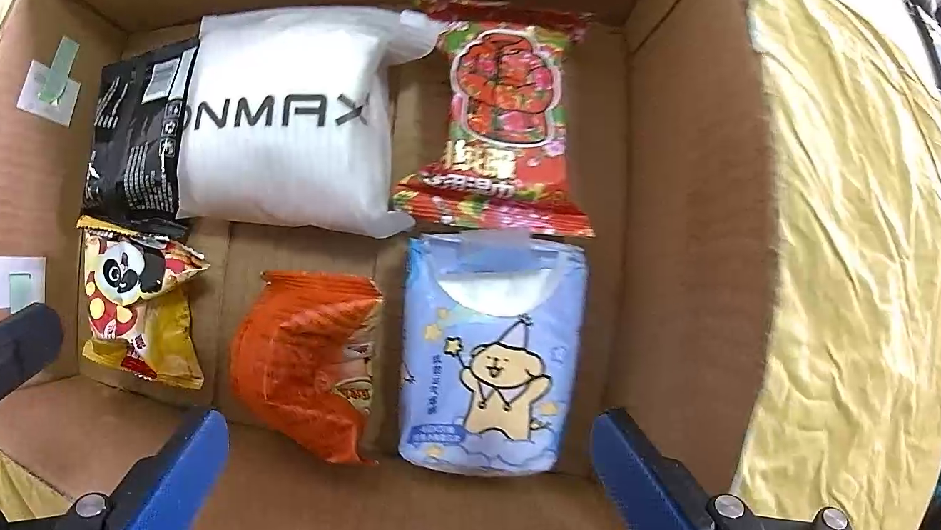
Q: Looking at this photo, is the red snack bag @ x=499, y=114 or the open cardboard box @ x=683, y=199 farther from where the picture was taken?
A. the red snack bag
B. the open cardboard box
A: A
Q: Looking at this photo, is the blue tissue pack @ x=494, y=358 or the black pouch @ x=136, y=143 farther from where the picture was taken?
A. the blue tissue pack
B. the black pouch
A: B
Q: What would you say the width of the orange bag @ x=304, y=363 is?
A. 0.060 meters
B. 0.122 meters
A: A
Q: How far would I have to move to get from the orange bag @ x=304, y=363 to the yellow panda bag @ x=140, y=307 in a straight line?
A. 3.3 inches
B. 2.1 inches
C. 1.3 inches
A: A
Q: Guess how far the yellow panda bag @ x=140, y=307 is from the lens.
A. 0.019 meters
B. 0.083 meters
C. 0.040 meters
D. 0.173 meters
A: D
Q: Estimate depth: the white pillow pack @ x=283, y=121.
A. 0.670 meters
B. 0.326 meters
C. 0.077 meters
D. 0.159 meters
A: D
